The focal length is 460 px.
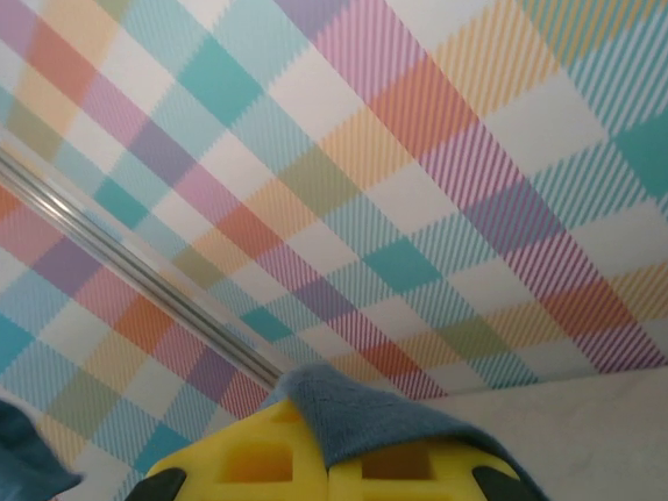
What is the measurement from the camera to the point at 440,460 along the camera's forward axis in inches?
2.59

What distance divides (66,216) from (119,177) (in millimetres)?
180

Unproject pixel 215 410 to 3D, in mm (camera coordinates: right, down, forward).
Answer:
(-237, 322, 910)

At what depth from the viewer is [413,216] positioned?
1.953 ft

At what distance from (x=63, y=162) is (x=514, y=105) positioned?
70.3 centimetres

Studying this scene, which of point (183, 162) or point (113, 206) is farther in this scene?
point (113, 206)

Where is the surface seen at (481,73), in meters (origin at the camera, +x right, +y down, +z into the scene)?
(0.143, -0.173, 0.447)

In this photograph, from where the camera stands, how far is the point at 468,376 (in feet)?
2.605

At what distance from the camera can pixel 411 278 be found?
677 mm

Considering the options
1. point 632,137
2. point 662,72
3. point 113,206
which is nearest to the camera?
point 662,72

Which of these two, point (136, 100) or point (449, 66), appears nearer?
point (449, 66)

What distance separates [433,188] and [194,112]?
0.323 meters

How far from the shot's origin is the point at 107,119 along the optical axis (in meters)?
0.651

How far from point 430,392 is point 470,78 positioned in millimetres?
606

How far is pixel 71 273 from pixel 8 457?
0.534 metres

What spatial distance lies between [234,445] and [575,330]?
67.4 cm

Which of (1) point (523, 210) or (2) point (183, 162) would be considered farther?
(2) point (183, 162)

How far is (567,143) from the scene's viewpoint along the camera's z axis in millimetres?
467

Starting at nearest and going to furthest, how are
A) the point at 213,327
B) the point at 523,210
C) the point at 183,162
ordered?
the point at 523,210 < the point at 183,162 < the point at 213,327

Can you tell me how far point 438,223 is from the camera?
59.0cm

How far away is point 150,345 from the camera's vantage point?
0.866 m

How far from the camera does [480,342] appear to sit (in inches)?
28.47

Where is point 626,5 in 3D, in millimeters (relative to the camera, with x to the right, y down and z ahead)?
(238, -200, 374)
